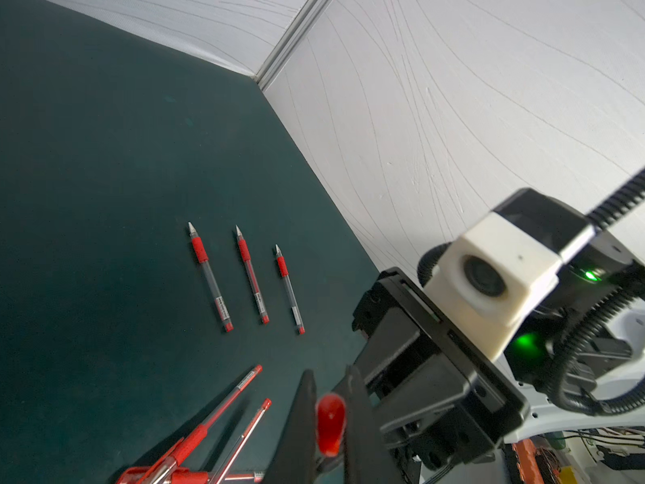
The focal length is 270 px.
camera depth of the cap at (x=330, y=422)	8.0 centimeters
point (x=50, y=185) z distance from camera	25.7 centimeters
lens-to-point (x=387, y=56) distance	61.3 centimeters
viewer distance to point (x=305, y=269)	47.4 centimeters
